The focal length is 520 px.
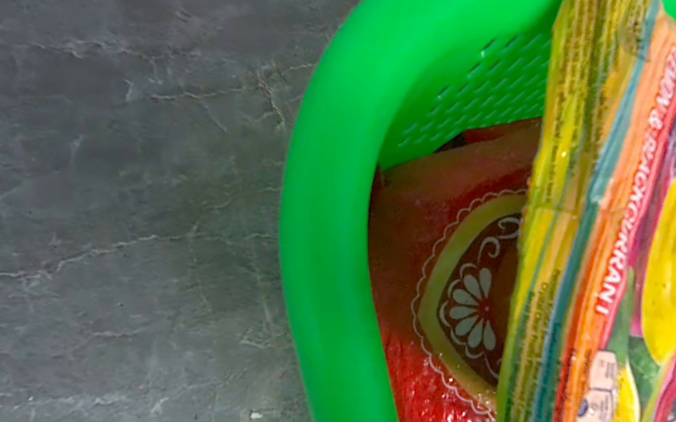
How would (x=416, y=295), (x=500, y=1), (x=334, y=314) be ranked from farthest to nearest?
1. (x=416, y=295)
2. (x=500, y=1)
3. (x=334, y=314)

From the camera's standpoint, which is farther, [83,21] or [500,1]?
[83,21]

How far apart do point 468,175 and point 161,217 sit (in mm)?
101

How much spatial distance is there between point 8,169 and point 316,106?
10.8cm

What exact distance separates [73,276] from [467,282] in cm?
11.9

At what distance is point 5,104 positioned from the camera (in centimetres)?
16.8

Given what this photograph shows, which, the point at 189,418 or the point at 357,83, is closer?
the point at 357,83

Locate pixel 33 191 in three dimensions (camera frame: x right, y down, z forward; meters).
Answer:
(-0.087, -0.004, 0.168)

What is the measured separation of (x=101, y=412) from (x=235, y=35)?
0.124m

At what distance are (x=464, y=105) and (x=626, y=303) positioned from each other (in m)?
0.072

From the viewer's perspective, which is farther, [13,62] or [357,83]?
[13,62]

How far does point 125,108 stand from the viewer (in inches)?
7.07

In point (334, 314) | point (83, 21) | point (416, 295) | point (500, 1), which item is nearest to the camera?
point (334, 314)

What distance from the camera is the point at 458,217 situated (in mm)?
158

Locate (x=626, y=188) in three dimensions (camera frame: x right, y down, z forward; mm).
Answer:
(70, -5, 117)

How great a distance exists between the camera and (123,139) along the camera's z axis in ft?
0.585

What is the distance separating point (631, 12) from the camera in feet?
0.401

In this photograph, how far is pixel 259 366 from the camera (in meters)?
0.186

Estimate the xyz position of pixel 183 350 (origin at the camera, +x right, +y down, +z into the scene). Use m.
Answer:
(-0.049, 0.043, 0.178)

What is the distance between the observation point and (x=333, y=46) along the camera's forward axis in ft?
0.363

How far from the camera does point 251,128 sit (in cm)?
19.4

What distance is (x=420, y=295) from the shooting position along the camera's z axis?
157mm

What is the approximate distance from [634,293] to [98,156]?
161mm
